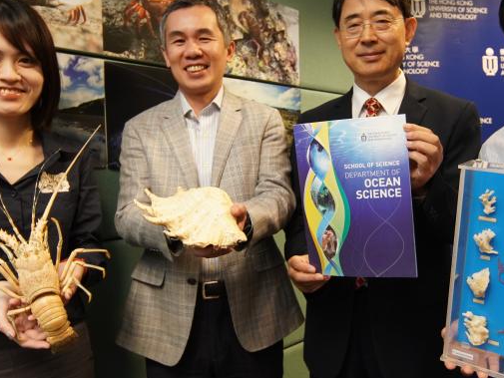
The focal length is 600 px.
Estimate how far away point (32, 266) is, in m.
1.089
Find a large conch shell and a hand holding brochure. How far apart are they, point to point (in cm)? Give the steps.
Large conch shell: pixel (195, 216), depth ≈ 116.2 cm
Hand holding brochure: pixel (357, 196), depth ≈ 113.8 cm
Gap across the image ≈ 31.5 cm
Depth gap = 116.2 − 113.8 = 2.4 cm
Total distance = √(gap across the image² + depth gap²) = √(31.5² + 2.4²) = 31.6 cm
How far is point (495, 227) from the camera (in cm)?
101.0
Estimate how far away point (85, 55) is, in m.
1.595
